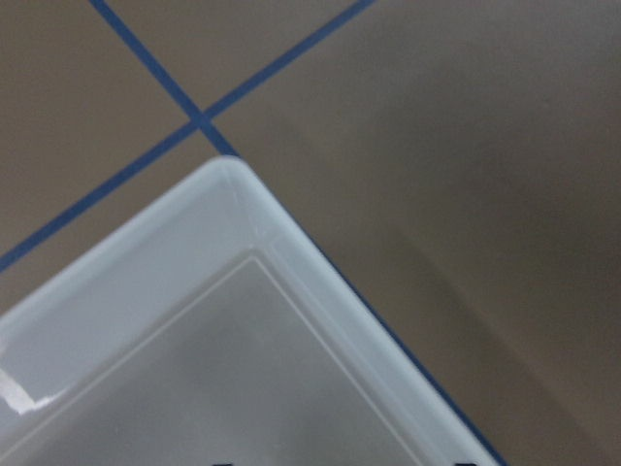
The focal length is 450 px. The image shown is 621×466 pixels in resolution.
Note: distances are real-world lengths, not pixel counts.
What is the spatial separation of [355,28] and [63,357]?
1.029 ft

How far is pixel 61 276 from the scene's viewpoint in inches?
7.79

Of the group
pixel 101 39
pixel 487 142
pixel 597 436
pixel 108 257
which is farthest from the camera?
pixel 101 39

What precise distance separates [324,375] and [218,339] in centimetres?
7.0

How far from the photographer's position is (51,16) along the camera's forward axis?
0.372 m

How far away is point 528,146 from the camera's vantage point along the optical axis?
0.330m

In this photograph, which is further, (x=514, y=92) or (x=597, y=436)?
(x=514, y=92)

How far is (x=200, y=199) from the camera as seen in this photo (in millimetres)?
223

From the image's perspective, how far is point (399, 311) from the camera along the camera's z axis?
29.2 cm

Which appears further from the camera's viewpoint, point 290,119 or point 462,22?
point 462,22

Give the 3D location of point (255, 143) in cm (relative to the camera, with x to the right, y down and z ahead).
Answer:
(-4.1, -6.8, 33.3)

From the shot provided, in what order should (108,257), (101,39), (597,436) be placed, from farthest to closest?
(101,39) → (597,436) → (108,257)

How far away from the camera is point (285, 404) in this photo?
0.274 m

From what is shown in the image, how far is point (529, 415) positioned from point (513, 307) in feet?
0.214

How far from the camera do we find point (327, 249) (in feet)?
1.006

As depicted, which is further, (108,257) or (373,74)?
(373,74)

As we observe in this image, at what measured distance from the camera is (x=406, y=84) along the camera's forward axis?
1.140 feet

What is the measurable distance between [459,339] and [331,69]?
0.725 feet

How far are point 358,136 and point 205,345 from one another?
0.182 m

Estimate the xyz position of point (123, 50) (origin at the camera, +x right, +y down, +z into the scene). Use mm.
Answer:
(-150, -148, 361)

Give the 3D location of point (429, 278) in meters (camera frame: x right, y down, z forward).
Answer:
(0.078, 0.028, 0.299)

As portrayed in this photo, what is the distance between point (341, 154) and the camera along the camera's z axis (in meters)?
0.329

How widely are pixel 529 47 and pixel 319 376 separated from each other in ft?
0.985
